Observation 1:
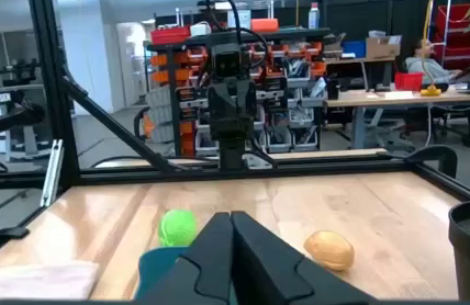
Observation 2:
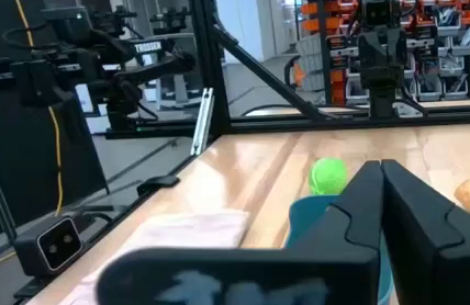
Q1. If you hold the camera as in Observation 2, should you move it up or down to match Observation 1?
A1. up

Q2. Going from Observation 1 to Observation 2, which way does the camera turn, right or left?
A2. left

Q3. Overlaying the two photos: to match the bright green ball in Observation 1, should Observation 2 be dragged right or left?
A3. left

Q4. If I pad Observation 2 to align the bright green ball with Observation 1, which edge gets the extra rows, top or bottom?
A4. top

